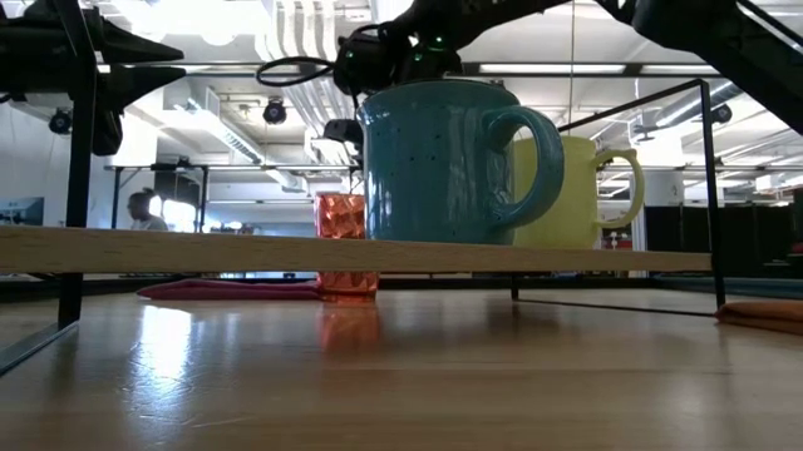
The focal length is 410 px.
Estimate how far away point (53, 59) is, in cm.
36.4
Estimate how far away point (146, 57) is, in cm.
40.4
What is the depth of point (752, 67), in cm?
39.2
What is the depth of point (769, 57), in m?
0.387
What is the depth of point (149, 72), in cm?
43.3
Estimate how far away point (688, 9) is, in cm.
39.7
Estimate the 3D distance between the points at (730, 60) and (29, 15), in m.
0.673
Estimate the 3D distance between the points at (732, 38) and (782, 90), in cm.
6.8
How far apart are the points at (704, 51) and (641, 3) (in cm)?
8.3
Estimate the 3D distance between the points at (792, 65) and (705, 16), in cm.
8.9
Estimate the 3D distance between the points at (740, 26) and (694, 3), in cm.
5.1
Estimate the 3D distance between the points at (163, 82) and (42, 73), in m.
0.098
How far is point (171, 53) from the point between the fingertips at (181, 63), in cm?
1.7
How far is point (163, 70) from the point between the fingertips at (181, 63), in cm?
2.0
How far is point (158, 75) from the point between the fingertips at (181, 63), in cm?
2.7
